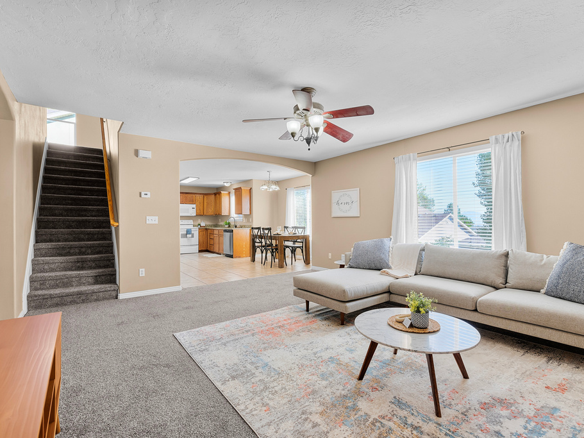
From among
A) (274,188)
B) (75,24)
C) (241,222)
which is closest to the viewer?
(75,24)

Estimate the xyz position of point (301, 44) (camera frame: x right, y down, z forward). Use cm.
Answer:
(8, -132, 225)

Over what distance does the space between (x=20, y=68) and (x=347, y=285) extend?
359cm

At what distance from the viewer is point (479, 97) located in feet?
10.5

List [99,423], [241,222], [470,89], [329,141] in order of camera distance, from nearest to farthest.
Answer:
[99,423] < [470,89] < [329,141] < [241,222]

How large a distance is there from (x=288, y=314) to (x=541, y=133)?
3.64 meters

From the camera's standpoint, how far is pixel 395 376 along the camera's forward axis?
2.13 meters

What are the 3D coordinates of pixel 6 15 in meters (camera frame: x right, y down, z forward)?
(-1.83, -1.30, 1.98)

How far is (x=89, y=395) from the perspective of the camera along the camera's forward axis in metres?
1.99

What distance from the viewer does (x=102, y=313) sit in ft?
12.4

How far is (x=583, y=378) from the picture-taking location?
2.03 m

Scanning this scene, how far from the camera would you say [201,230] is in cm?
1105

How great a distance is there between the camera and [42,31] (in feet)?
7.07

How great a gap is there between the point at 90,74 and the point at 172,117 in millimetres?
1147

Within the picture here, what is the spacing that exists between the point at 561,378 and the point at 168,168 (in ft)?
17.3

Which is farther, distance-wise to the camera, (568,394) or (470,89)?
(470,89)

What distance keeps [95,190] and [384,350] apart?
19.5 feet

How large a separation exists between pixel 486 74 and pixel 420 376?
269cm

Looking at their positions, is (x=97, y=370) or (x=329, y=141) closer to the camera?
(x=97, y=370)

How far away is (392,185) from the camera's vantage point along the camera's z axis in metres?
5.00

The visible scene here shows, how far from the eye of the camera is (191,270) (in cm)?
692

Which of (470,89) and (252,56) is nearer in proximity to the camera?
(252,56)

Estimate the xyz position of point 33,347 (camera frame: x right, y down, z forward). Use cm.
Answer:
(-96, 48, 115)
